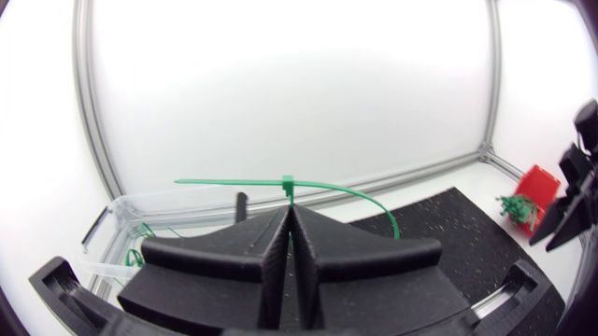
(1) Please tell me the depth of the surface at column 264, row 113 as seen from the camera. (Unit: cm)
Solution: 45.9 centimeters
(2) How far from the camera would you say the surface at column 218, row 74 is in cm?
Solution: 40.6 centimeters
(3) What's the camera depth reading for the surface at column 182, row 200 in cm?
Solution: 50.7 centimeters
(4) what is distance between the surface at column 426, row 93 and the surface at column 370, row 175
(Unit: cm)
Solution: 29.7 centimeters
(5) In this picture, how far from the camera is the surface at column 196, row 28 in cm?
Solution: 35.5 centimeters
